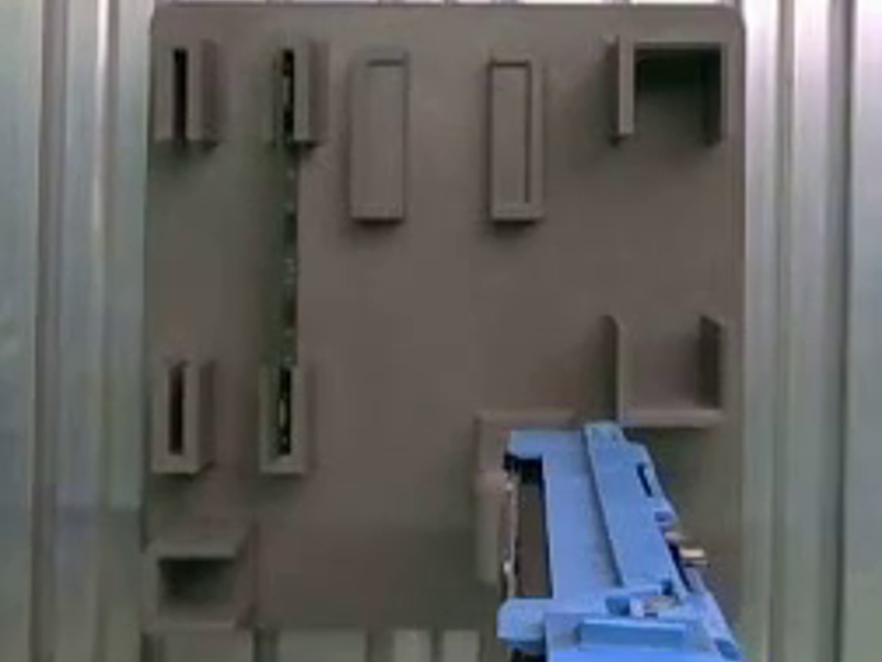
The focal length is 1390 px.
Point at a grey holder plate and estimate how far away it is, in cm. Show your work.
Location: (446, 323)
Edges: (441, 625), (446, 5)
Span in pixels = sqrt((446 - 441)^2 + (625 - 5)^2) = 620 px
Actual span ≈ 21.4 cm
Depth = focal length * actual span / span in pixels = 1390 * 21.4 / 620 = 48.0 cm
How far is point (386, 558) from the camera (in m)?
0.476
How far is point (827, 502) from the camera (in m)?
0.488
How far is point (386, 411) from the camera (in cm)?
47.4
